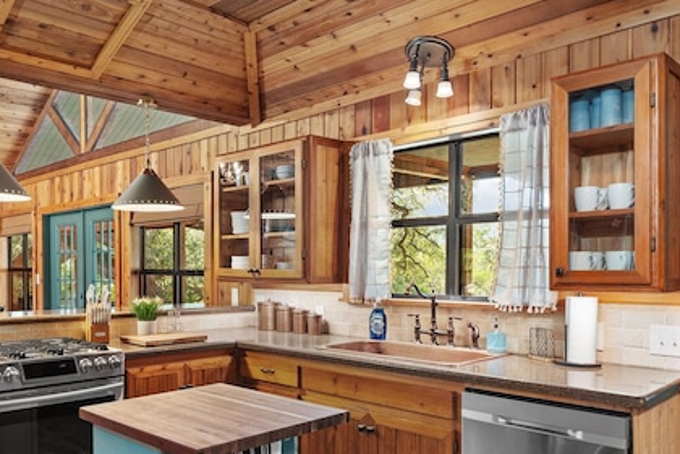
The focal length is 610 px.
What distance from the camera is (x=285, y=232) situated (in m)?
3.96

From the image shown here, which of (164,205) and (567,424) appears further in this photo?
(164,205)

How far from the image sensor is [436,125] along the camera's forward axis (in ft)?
11.8

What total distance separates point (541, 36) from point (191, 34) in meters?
2.15

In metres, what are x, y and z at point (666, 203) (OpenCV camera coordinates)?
(1.28, -0.09, 2.57)

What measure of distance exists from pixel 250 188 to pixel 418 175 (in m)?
1.13

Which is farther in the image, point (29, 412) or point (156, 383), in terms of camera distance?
point (156, 383)

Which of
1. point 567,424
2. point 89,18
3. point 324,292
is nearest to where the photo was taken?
point 567,424

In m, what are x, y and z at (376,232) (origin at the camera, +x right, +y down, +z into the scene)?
(0.21, 0.04, 3.77)

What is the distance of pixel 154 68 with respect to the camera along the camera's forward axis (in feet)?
13.0

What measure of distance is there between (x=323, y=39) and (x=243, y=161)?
0.96 meters

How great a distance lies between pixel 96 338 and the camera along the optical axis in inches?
133

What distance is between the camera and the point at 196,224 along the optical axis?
5034 millimetres

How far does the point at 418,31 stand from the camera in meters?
3.59

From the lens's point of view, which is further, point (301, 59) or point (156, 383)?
point (301, 59)

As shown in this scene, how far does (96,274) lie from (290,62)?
11.1ft

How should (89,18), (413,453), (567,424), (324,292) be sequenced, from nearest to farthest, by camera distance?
1. (567,424)
2. (413,453)
3. (89,18)
4. (324,292)

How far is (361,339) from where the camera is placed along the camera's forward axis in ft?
12.5

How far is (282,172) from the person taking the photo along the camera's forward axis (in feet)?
13.1

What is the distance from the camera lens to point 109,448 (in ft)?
6.02

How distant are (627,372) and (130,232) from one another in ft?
14.4

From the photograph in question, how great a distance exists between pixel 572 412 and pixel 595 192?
0.95 metres

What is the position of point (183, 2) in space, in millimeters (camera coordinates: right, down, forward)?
(-994, -1413, 3845)
